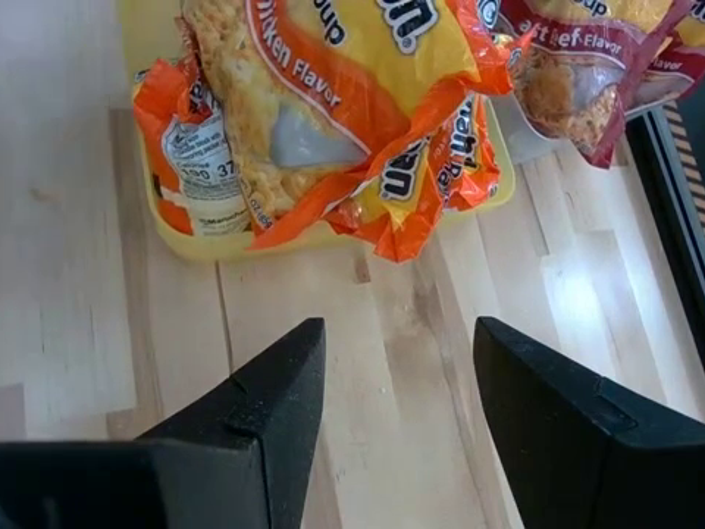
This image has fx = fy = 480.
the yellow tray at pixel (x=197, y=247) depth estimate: 8.6 in
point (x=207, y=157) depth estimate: 7.5 in
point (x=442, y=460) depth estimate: 10.6 in
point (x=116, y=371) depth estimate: 8.8 in
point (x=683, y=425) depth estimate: 2.4 in
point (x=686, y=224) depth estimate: 15.1 in
